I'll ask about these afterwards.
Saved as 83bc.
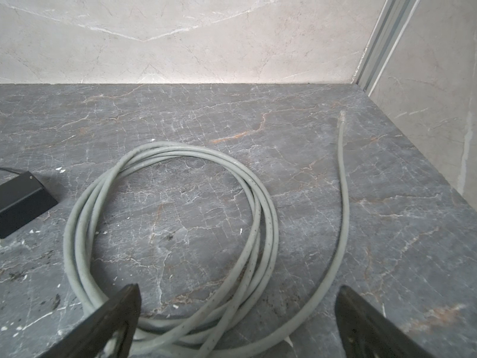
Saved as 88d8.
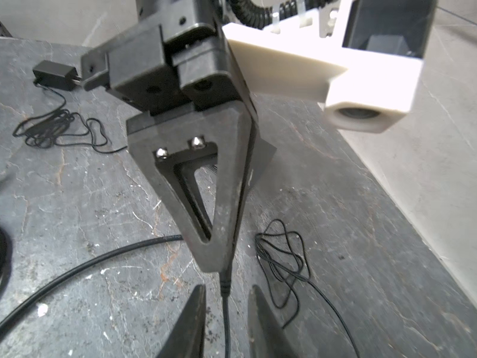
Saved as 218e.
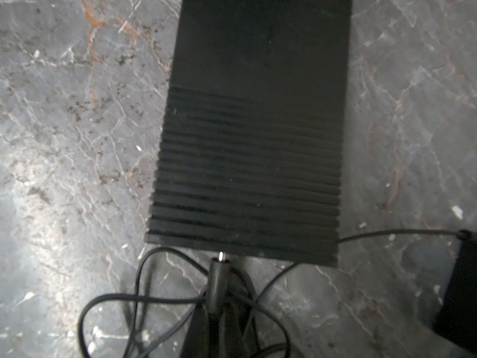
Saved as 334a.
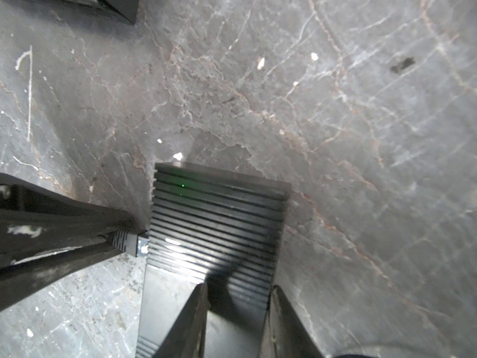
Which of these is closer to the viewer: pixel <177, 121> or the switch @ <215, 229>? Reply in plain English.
The switch @ <215, 229> sits closer.
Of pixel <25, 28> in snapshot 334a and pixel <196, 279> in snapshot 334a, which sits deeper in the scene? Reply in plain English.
Pixel <25, 28> in snapshot 334a is the more distant one.
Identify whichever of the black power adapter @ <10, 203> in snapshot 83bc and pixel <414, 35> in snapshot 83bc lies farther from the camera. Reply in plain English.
Pixel <414, 35> in snapshot 83bc, I'd say.
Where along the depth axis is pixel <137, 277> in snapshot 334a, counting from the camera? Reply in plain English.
Roughly 14cm.
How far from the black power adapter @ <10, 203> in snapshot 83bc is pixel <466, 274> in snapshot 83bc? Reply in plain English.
Close to 41cm.
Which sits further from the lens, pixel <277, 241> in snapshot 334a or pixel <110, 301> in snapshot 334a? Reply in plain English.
Pixel <110, 301> in snapshot 334a.
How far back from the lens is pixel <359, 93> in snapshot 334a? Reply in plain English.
Its depth is about 10cm.
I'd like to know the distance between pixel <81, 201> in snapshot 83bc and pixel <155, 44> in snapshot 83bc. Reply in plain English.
That's roughly 31cm.
